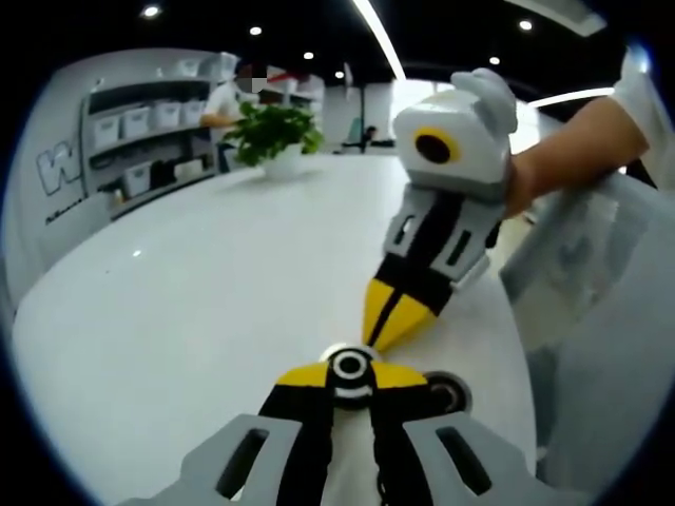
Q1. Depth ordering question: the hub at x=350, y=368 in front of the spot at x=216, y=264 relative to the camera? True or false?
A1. true

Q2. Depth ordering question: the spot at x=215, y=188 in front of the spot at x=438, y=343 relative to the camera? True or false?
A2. false

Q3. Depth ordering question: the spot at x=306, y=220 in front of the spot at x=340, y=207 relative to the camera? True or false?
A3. true

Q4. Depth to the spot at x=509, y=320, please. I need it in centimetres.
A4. It's 17.0 cm away.

